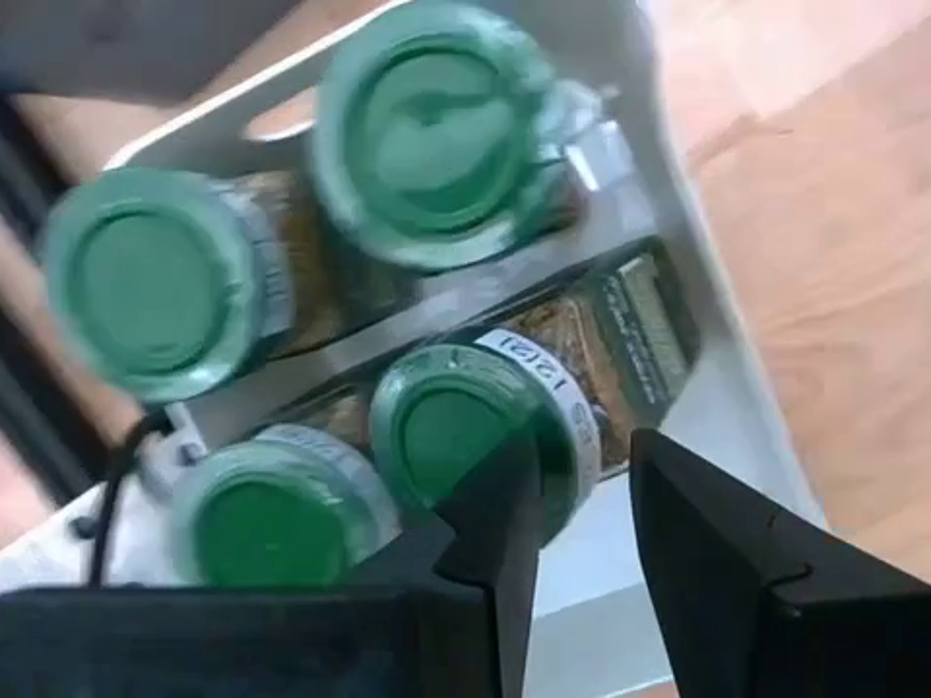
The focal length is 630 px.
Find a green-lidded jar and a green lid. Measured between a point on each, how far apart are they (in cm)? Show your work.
Green-lidded jar: pixel (439, 134), depth ≈ 10.5 cm
Green lid: pixel (154, 278), depth ≈ 11.4 cm
Offset in the image plane ≈ 5.8 cm
Depth offset = 11.4 − 10.5 = 0.9 cm
Distance = √(offset in the image plane² + depth offset²) = √(5.8² + 0.9²) = 5.9 cm
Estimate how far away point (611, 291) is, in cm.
14.1
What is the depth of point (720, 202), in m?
0.208
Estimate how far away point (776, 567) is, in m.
0.061
